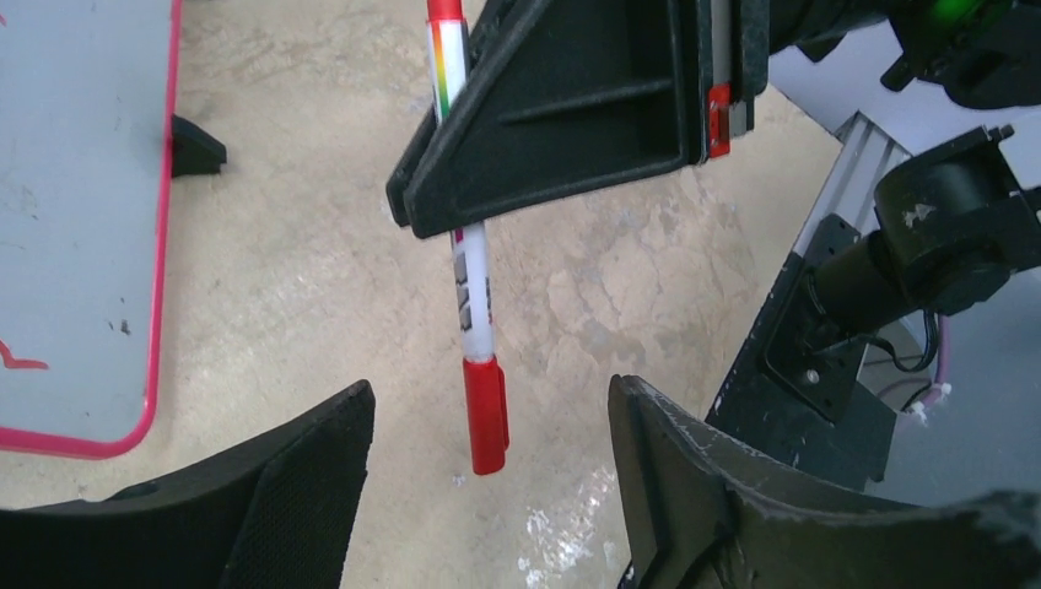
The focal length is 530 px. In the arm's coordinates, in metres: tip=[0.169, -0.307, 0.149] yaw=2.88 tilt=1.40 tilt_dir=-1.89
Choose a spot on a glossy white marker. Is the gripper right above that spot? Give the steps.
Glossy white marker: pixel (470, 276)
Spot straight below the gripper: (482, 409)
Error right in the image ≈ -0.013 m
Error up in the image ≈ 0.028 m
Image right, in the arm's axes = (cos(yaw), sin(yaw)) = (cos(2.88), sin(2.88)) = (-0.966, 0.259)
Image up, in the arm's axes = (-sin(yaw), cos(yaw)) = (-0.259, -0.966)
Move = error right × image right + error up × image up = -0.013 × (-0.966, 0.259) + 0.028 × (-0.259, -0.966) = (0.005, -0.030) m
New position = tip + move = (0.169, -0.307) + (0.005, -0.030) = (0.174, -0.337) m
Length of the move = √(0.005² + (-0.030)²) = 0.030 m
Lined up (within 0.02 m)? 0.030 ≥ 0.02, so no
